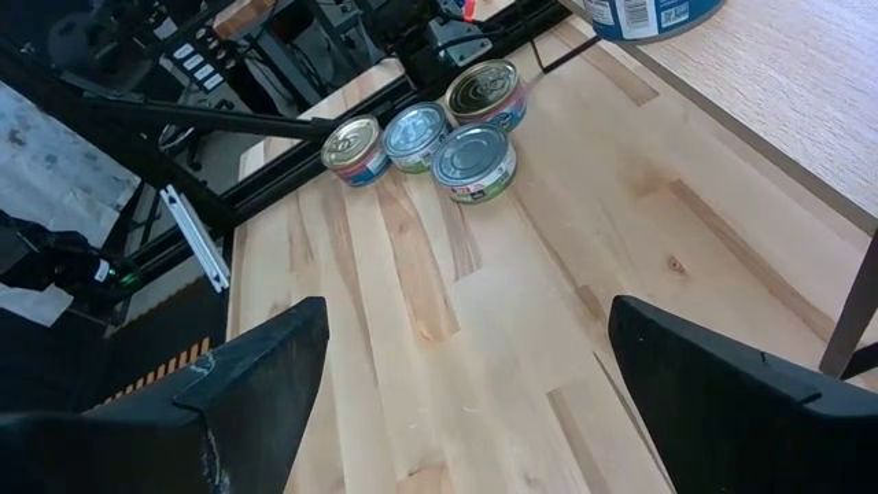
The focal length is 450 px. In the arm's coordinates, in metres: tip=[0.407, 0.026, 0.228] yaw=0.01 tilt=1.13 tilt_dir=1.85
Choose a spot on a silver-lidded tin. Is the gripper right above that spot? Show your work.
Silver-lidded tin: at (416, 132)
Where the gripper would land: below the image
Offset right in the image ≈ -0.135 m
Offset up in the image ≈ 0.373 m
Image right, in the arm's axes = (cos(yaw), sin(yaw)) = (cos(0.01), sin(0.01)) = (1.000, 0.010)
Image up, in the arm's axes = (-sin(yaw), cos(yaw)) = (-0.010, 1.000)
Move = offset right × image right + offset up × image up = -0.135 × (1.000, 0.010) + 0.373 × (-0.010, 1.000) = (-0.139, 0.372) m
Target = tip + move = (0.407, 0.026) + (-0.139, 0.372) = (0.268, 0.398) m
Length of the move = √((-0.139)² + 0.372²) = 0.397 m
Lined up (within 0.02 m)? 0.397 ≥ 0.02, so no
